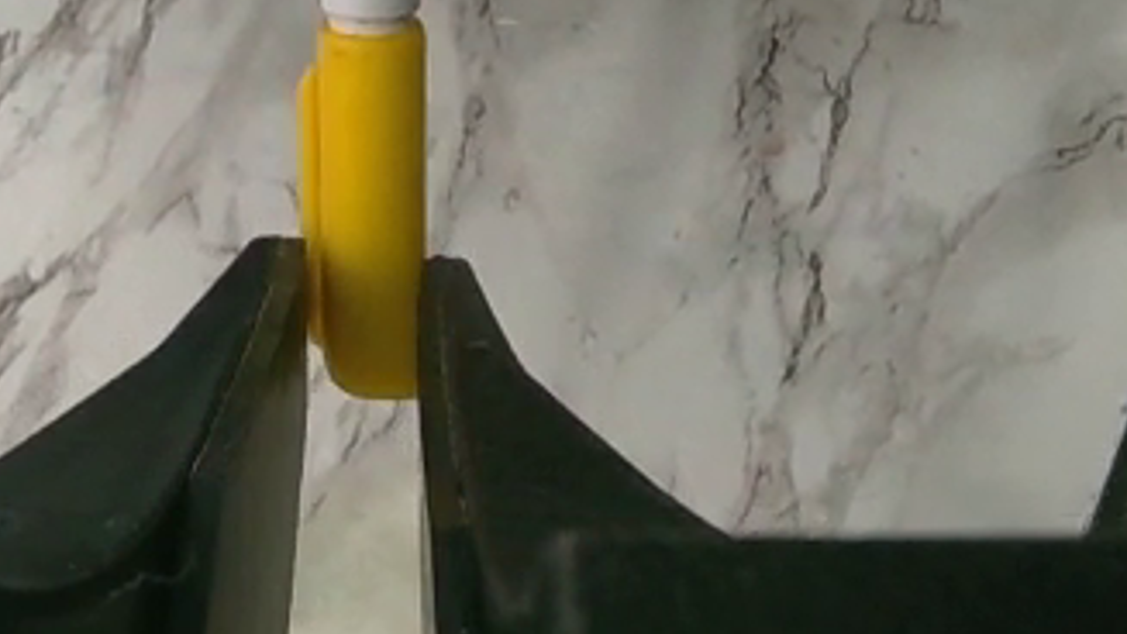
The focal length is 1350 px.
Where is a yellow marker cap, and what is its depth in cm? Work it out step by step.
Position in the image: (367, 225)
Endpoints: (305, 210), (425, 210)
Size in the image = 425 − 305 = 120 px
Physical size ≈ 1.3 cm
Depth = focal length × physical size ÷ size in the image = 1350 × 1.3 ÷ 120 = 14.6 cm
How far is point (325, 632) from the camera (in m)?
0.336
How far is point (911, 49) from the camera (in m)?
0.317
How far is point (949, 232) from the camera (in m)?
0.299
